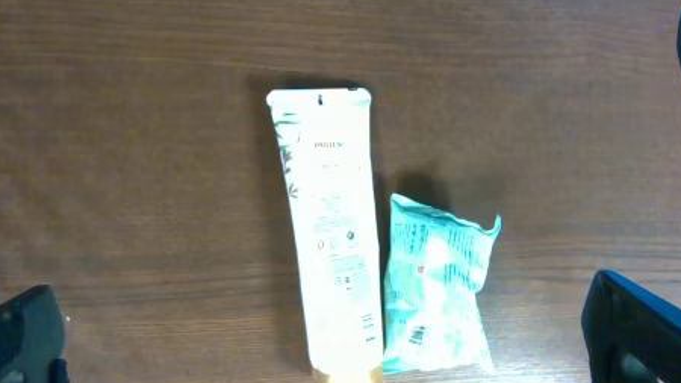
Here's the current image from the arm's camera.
How far do I need to slide sideways to line up with the package located at (x=436, y=273)? Give it in inches.
=> It comes to 3.3 inches to the right.
How far ahead of the fingertips, along the approach axis, is the tube located at (x=321, y=115)? Give it in inches.
=> Around 9.5 inches to go.
After going 3 inches forward, am I still short of the package located at (x=436, y=273)?
=> Yes
If the jaws kept going straight ahead, would they pass within 1.1 inches of the tube located at (x=321, y=115)?
=> No
